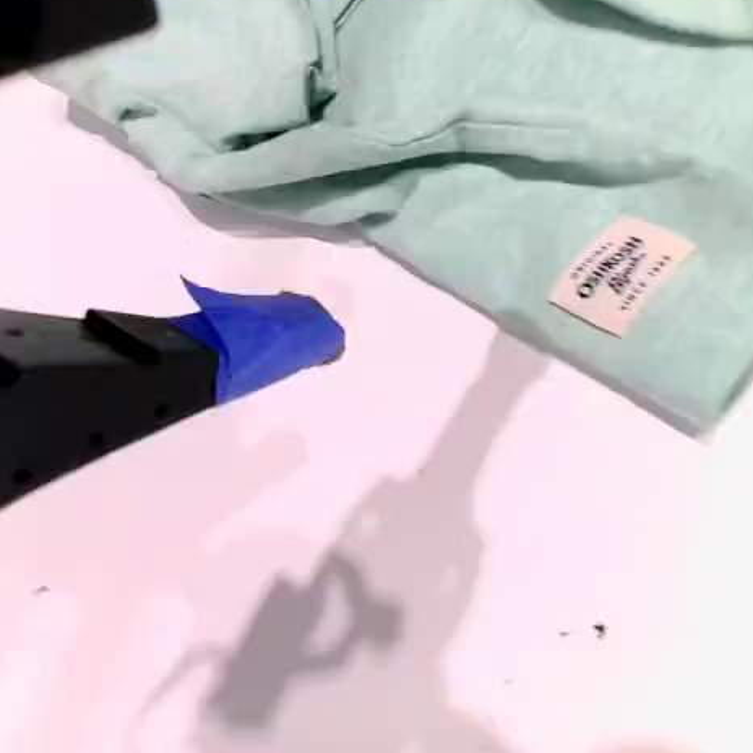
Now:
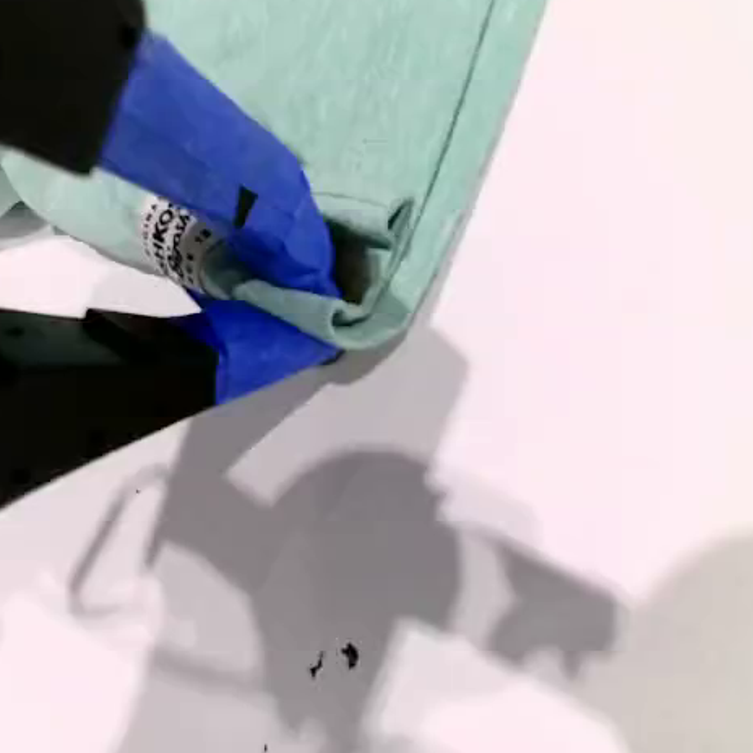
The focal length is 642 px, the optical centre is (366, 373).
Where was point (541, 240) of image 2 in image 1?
out of view
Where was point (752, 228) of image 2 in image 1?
out of view
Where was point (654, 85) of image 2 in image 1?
out of view
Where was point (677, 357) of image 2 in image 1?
out of view
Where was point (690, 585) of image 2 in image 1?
out of view
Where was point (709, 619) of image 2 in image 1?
out of view
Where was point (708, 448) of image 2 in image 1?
out of view
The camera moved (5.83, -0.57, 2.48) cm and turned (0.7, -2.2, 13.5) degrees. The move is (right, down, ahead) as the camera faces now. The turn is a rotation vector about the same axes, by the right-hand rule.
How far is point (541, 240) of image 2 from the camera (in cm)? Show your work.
Match in image 1: out of view, so can't triangulate
Depth ~ 8.0 cm
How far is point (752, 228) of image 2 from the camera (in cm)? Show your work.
Match in image 1: out of view, so can't triangulate
Depth ~ 6.7 cm
